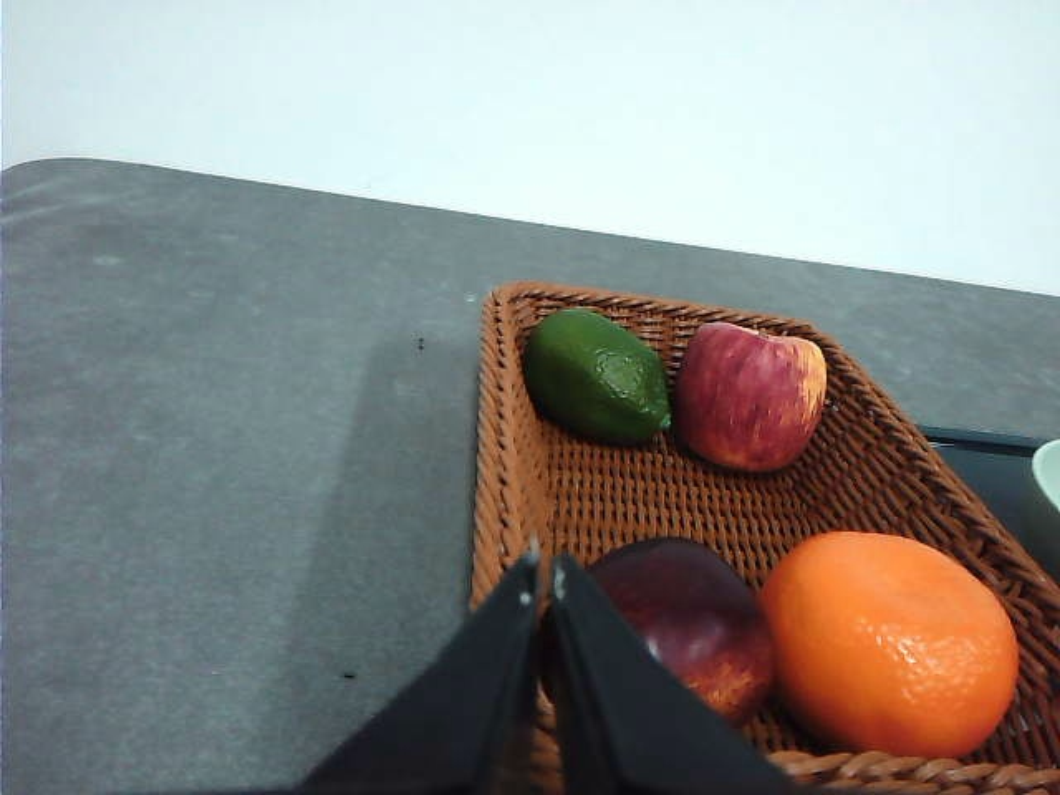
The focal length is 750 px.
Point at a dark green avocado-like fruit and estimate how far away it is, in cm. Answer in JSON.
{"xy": [597, 376], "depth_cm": 35.7}
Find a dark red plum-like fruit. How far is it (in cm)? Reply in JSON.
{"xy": [689, 616], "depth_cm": 20.8}
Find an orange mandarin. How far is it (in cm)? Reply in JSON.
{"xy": [891, 645], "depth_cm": 21.5}
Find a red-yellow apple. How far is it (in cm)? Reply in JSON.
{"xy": [752, 395], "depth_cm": 34.3}
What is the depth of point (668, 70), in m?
0.66
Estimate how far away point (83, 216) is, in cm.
54.8
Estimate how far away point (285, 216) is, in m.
0.62
